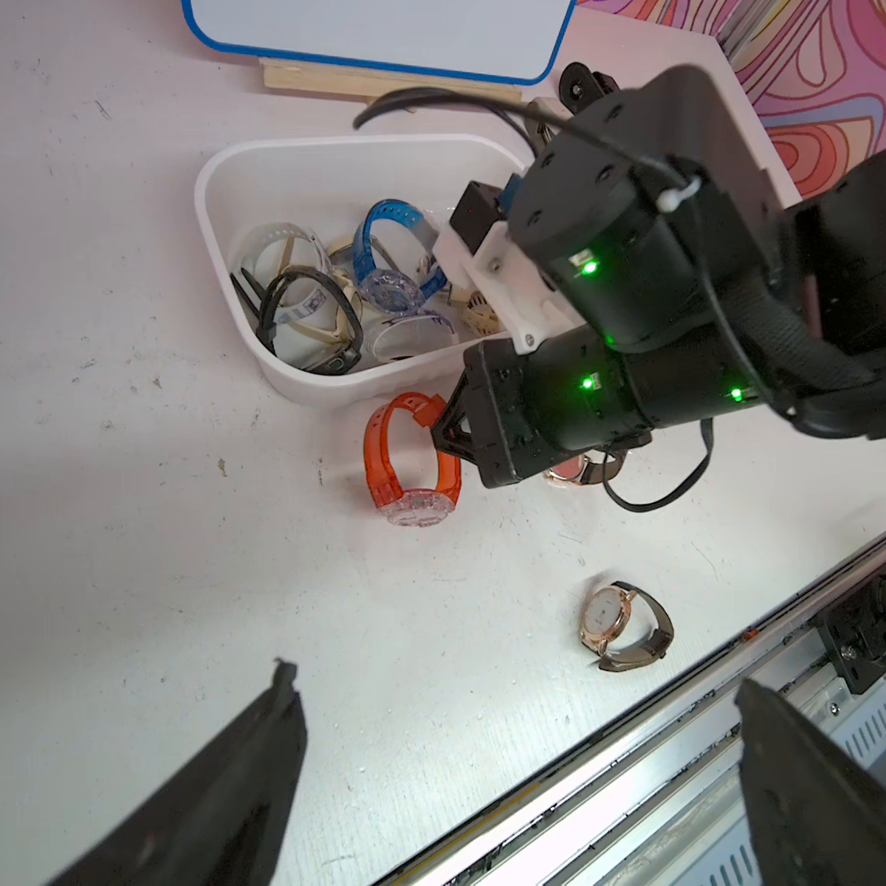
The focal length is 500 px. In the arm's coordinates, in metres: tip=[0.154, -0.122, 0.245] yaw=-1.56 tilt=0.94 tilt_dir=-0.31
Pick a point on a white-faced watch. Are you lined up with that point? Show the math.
White-faced watch: at (608, 604)
Going straight down, the gripper lands at: (356, 681)
Error right in the image ≈ 0.164 m
Error up in the image ≈ 0.044 m
Image right, in the arm's axes = (cos(yaw), sin(yaw)) = (cos(-1.56), sin(-1.56)) = (0.011, -1.000)
Image up, in the arm's axes = (-sin(yaw), cos(yaw)) = (1.000, 0.011)
Move = error right × image right + error up × image up = 0.164 × (0.011, -1.000) + 0.044 × (1.000, 0.011) = (0.046, -0.164) m
Goal = tip + move = (0.154, -0.122) + (0.046, -0.164) = (0.200, -0.286) m
Length of the move = √(0.046² + (-0.164)²) = 0.170 m
Lined up (within 0.02 m)? 0.170 ≥ 0.02, so no
